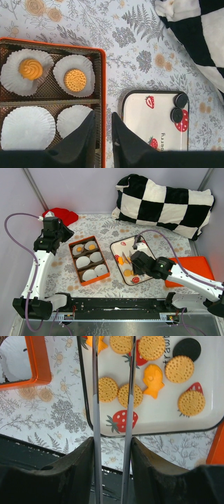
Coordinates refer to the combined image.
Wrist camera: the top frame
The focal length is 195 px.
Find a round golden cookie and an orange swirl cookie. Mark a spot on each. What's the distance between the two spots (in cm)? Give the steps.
Round golden cookie: pixel (75, 79), depth ≈ 40.9 cm
Orange swirl cookie: pixel (31, 68), depth ≈ 35.3 cm
Difference in the image plane ≈ 7.3 cm
Depth difference = 40.9 - 35.3 = 5.6 cm
Distance = sqrt(difference in the image plane^2 + depth difference^2) = sqrt(7.3^2 + 5.6^2) = 9.2 cm
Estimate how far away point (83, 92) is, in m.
0.42
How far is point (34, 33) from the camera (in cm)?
38.1
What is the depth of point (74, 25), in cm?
42.7
